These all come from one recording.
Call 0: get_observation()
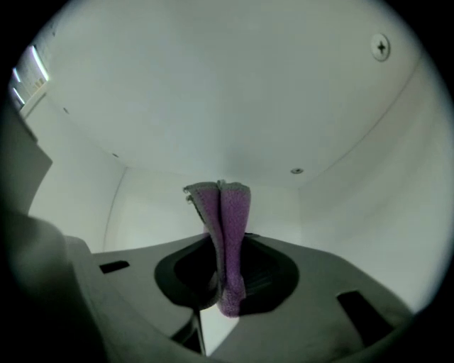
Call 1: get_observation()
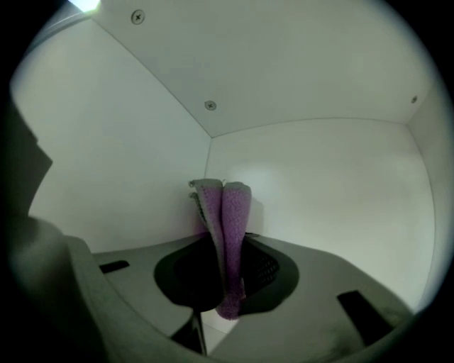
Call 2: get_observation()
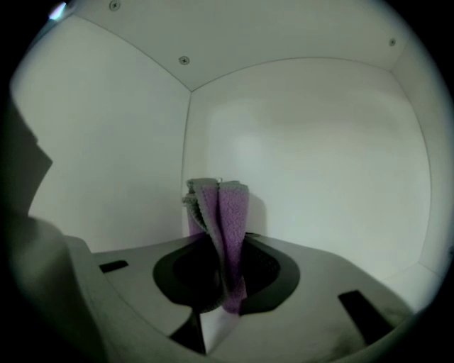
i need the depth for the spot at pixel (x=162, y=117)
About 12.9 centimeters.

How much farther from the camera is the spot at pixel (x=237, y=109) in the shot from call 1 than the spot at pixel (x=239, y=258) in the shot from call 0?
4.7 centimeters.

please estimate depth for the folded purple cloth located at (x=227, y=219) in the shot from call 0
About 9.0 centimeters.

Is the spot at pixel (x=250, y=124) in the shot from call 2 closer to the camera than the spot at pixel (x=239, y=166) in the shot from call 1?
Yep.

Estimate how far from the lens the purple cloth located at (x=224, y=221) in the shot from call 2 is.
About 9.1 centimeters.

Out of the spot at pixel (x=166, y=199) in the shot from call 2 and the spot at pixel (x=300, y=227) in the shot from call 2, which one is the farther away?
The spot at pixel (x=166, y=199) in the shot from call 2.

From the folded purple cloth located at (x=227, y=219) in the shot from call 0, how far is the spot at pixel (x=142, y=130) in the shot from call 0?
About 14.6 centimeters.

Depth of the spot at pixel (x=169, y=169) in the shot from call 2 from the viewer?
About 14.3 centimeters.

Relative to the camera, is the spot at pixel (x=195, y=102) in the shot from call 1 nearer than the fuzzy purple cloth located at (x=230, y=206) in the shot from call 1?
Nope.

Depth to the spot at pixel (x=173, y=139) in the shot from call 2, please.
About 15.1 centimeters.

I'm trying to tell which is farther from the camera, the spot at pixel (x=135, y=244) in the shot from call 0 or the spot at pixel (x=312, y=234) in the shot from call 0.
The spot at pixel (x=135, y=244) in the shot from call 0.

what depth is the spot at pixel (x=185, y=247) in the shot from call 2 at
About 6.5 centimeters.

